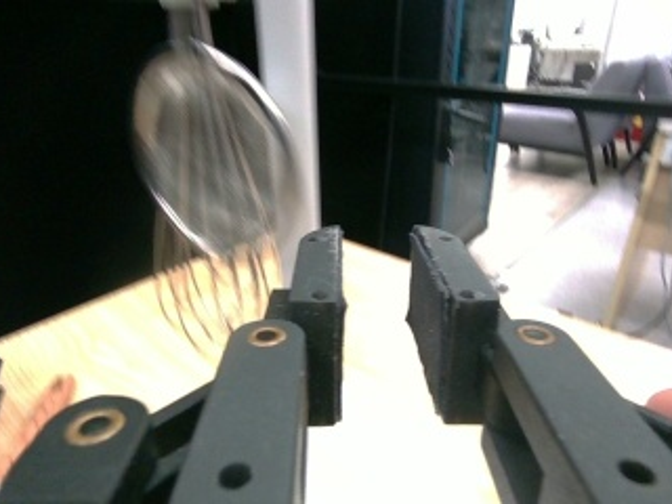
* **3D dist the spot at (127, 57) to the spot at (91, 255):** 49.5 centimeters
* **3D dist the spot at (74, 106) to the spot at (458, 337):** 118.8 centimeters
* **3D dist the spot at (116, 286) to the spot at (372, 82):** 89.9 centimeters
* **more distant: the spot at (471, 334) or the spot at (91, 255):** the spot at (91, 255)
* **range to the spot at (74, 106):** 103.7 centimeters
